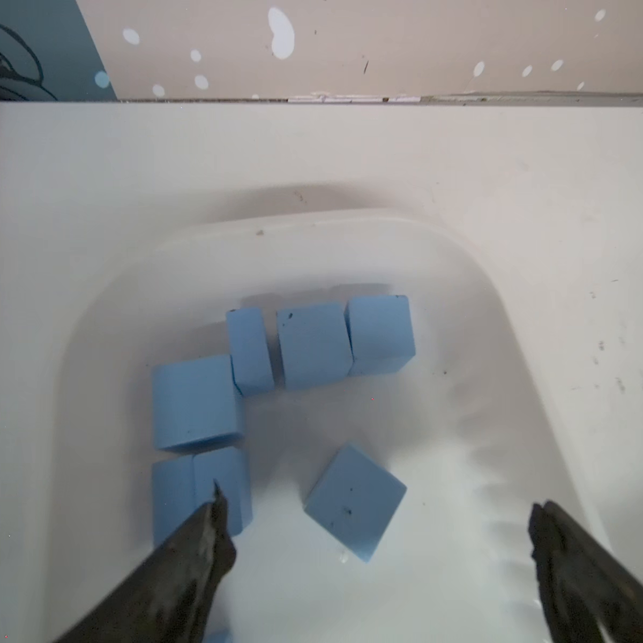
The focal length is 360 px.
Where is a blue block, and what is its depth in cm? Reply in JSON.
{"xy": [354, 499], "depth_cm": 14.2}
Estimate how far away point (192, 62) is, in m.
0.243
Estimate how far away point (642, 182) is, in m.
0.300
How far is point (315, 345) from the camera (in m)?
0.160
